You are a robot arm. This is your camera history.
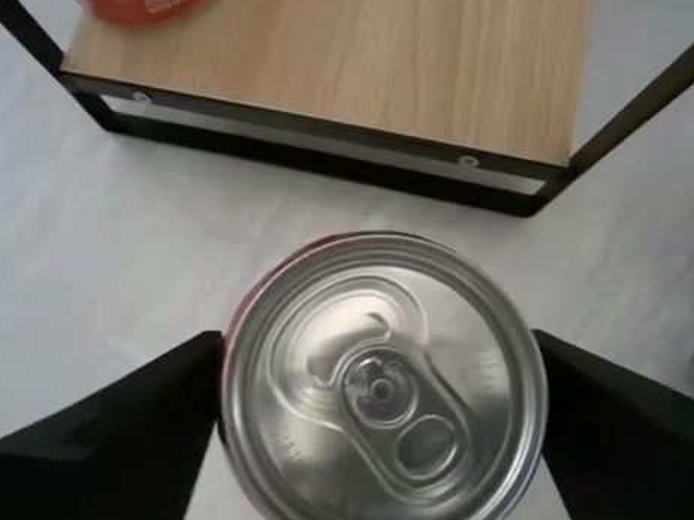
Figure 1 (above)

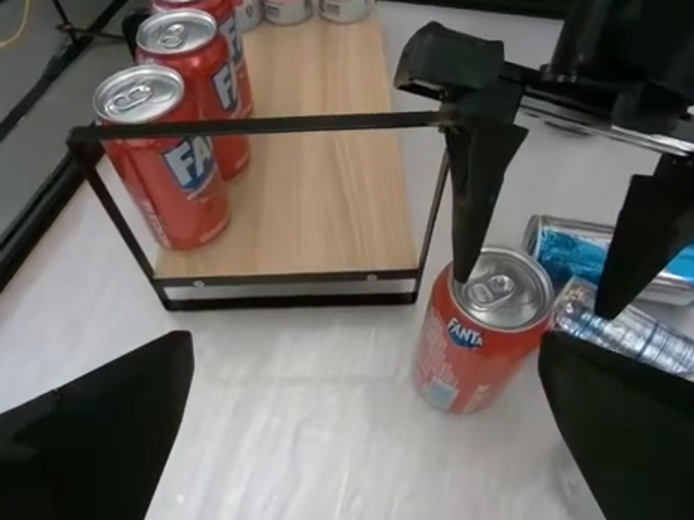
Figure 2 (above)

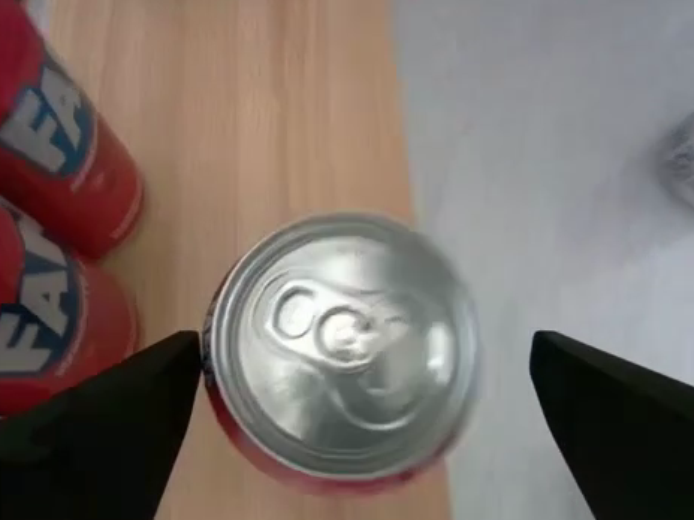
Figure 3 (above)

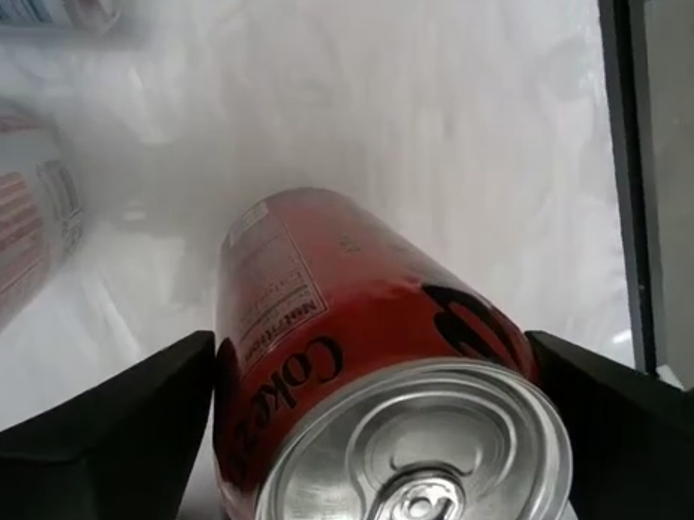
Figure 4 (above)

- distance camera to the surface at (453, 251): 0.201 metres
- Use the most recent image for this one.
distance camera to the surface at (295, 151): 0.174 metres
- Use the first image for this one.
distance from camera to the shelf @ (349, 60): 0.182 metres
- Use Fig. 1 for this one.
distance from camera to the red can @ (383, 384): 0.082 metres
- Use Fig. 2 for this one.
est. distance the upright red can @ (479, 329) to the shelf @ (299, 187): 0.209 metres
